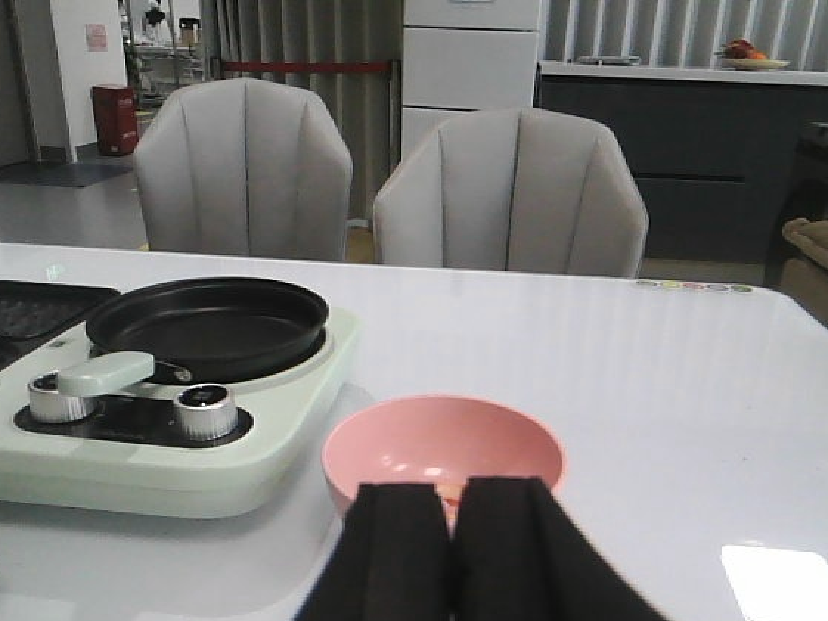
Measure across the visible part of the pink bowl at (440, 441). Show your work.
True size ≈ 12.9 cm
Edges: (322, 458), (563, 458)
Size in the image = 563 - 322 = 241 px
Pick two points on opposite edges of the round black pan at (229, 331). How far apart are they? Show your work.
True size ≈ 15.5 cm
Edges: (86, 330), (321, 330)
Size in the image = 321 - 86 = 235 px
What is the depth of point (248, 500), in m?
0.391
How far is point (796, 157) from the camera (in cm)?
212.4
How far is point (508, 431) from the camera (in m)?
0.436
